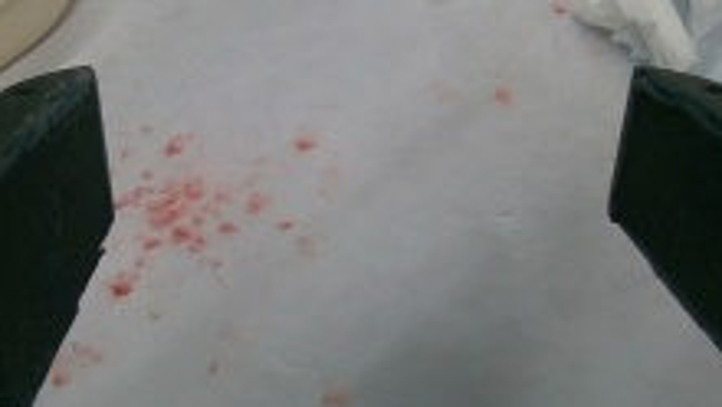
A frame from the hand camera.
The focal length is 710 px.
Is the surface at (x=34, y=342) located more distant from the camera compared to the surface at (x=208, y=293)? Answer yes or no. no
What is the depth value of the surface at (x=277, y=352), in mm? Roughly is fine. 137 millimetres
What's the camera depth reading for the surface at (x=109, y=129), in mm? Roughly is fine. 176 millimetres
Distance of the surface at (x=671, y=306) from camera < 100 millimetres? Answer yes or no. no
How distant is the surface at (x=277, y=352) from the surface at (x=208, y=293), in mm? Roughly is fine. 20 millimetres
